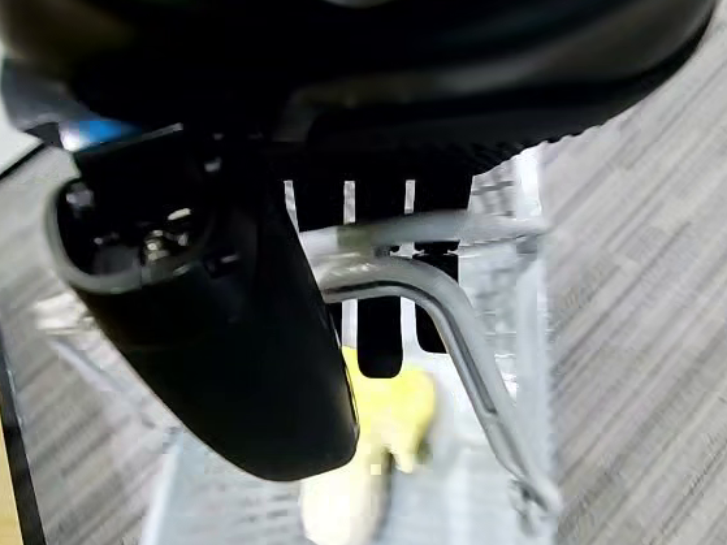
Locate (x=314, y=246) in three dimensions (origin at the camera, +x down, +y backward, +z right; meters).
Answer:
(-0.006, -0.097, -0.012)

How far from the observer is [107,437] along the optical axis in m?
0.833

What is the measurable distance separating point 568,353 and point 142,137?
709mm

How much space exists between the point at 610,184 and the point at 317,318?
920 mm

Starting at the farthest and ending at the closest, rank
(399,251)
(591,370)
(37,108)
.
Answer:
(591,370) > (399,251) > (37,108)

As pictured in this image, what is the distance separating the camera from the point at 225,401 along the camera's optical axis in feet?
0.217

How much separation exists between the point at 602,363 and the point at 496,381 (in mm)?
606

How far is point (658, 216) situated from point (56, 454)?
4.416 feet

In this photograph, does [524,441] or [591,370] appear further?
[591,370]

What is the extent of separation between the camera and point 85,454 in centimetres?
82.0

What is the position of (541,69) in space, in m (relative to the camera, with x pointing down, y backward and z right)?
(-0.026, -0.053, 0.022)

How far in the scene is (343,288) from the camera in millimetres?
96

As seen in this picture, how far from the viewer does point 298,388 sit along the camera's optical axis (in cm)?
7.1

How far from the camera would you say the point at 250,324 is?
0.060m

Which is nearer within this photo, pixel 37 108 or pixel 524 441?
pixel 37 108

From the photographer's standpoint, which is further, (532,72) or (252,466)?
(252,466)

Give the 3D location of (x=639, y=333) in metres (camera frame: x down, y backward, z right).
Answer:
(0.098, -0.631, 0.434)

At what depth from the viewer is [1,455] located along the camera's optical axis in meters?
0.827

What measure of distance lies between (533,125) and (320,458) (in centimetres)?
7.6

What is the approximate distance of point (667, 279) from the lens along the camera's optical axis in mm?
669

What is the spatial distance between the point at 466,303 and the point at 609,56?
0.196 feet

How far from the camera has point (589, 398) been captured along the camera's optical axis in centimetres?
59.3

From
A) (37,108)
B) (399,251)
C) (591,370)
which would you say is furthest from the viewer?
(591,370)
